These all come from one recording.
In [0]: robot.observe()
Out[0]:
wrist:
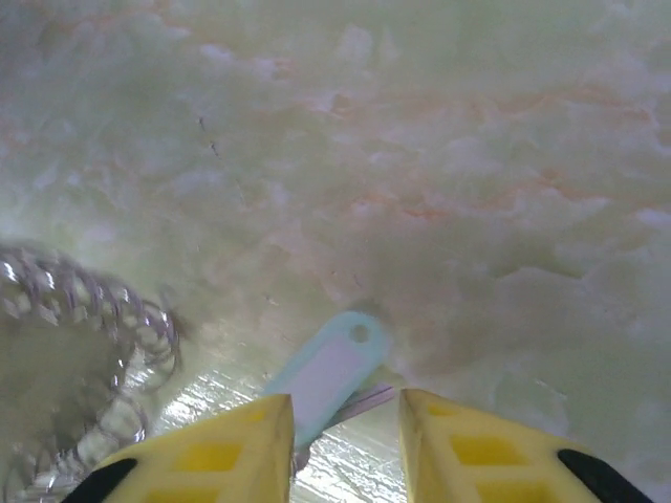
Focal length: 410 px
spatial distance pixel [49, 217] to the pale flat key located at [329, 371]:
14 centimetres
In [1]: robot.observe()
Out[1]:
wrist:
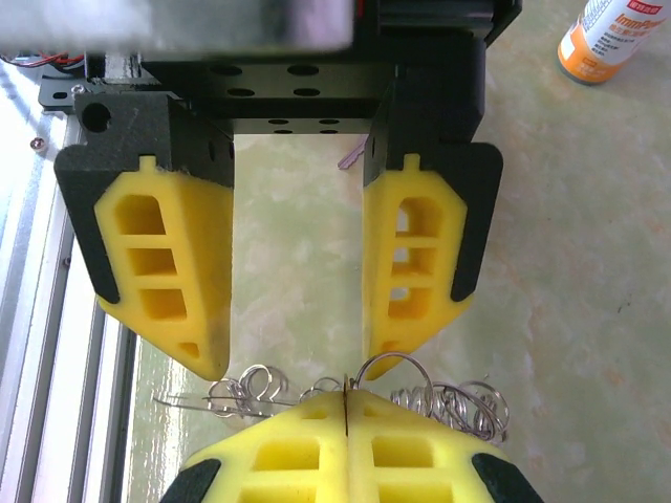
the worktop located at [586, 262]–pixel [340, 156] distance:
20 centimetres
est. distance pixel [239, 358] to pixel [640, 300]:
28 centimetres
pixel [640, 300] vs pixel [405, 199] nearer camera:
pixel [405, 199]
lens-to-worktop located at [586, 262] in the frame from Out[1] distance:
29 centimetres
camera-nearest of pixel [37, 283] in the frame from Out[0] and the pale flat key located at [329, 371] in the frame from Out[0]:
the pale flat key located at [329, 371] in the frame from Out[0]
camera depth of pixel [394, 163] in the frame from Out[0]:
15 centimetres
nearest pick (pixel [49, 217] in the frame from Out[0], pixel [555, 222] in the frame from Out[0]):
pixel [555, 222] in the frame from Out[0]
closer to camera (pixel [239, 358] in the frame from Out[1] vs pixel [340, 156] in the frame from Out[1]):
pixel [239, 358] in the frame from Out[1]
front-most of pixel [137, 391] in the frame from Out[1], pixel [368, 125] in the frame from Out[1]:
pixel [368, 125] in the frame from Out[1]
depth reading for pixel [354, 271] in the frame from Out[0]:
15 centimetres
